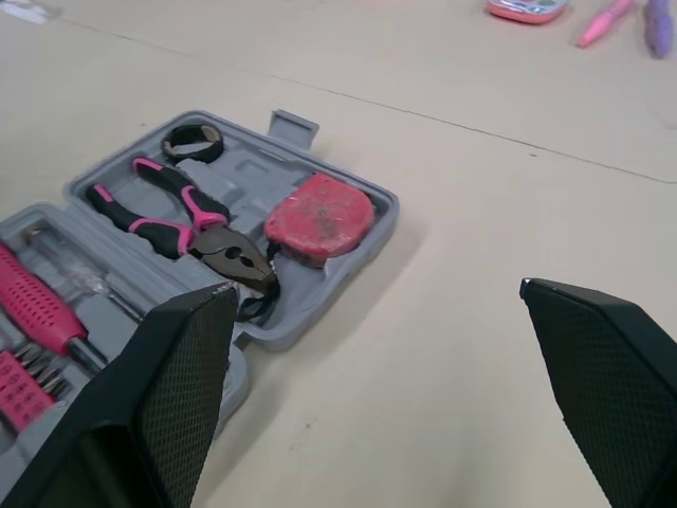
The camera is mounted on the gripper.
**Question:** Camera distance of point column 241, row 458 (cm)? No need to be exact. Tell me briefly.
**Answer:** Point column 241, row 458 has a depth from the camera of 17 centimetres.

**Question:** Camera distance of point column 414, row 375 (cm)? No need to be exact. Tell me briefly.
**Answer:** Point column 414, row 375 has a depth from the camera of 19 centimetres.

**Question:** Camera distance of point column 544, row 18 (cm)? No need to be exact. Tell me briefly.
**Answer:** Point column 544, row 18 has a depth from the camera of 44 centimetres.

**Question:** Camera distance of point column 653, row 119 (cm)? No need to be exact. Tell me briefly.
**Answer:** Point column 653, row 119 has a depth from the camera of 32 centimetres.

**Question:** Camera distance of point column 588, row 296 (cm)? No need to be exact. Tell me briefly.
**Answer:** Point column 588, row 296 has a depth from the camera of 8 centimetres.

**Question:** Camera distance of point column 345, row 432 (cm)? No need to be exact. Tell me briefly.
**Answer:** Point column 345, row 432 has a depth from the camera of 18 centimetres.

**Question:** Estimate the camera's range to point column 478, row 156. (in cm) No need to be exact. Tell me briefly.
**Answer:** Point column 478, row 156 lies at roughly 30 centimetres from the camera.

